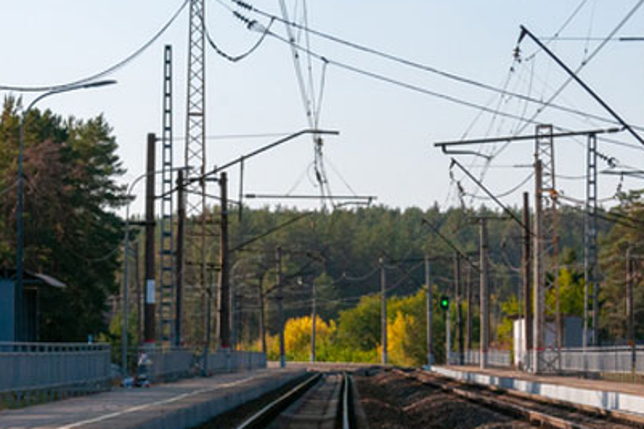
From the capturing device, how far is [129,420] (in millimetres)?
24999

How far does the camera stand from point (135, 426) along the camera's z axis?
2267cm

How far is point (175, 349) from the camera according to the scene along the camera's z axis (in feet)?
185

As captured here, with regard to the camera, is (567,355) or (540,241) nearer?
(540,241)

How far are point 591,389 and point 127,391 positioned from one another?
14.4 m

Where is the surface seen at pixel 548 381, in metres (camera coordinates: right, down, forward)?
(8.89, 6.56, 56.21)

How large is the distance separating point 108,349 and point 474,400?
38.3 feet

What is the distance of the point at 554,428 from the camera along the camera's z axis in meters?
29.2

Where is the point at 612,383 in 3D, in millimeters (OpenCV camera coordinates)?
(11241, 6524, 55417)

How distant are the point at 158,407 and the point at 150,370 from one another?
17516 millimetres

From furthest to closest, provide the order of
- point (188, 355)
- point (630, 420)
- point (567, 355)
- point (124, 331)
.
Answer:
point (567, 355), point (188, 355), point (124, 331), point (630, 420)

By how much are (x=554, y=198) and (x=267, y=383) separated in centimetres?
1487

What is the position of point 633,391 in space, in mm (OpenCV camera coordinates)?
(9188, 5212, 42261)

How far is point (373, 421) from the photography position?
35.2 m

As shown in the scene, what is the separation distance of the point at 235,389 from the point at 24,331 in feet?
23.5

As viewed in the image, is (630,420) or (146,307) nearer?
(630,420)

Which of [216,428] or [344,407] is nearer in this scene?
[216,428]

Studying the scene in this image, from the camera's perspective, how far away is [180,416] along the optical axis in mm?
28046

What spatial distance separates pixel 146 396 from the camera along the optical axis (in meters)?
38.6

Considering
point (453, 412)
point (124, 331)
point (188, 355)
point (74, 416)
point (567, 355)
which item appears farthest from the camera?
point (567, 355)

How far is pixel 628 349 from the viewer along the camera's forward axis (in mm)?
63337

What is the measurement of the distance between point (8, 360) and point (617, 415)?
47.4ft

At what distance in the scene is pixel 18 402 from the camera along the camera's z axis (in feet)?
105
